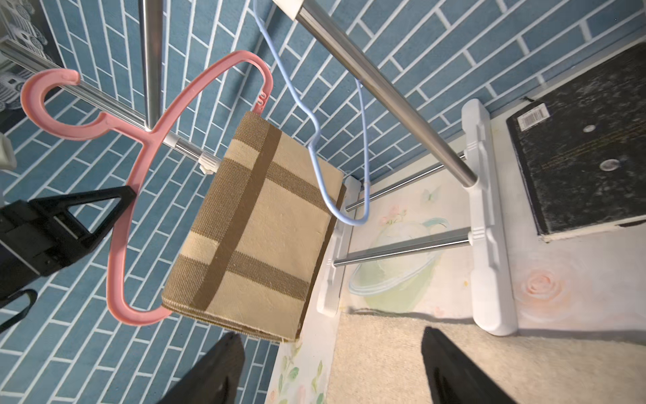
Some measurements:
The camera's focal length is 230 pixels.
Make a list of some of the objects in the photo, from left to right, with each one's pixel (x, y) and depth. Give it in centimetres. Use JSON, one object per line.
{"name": "brown plaid cloth", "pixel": [249, 260], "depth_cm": 34.8}
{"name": "metal clothes rack", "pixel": [311, 16], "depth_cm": 22.0}
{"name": "beige mat", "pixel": [376, 359], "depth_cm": 39.9}
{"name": "metal clothes rack", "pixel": [494, 311], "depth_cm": 26.9}

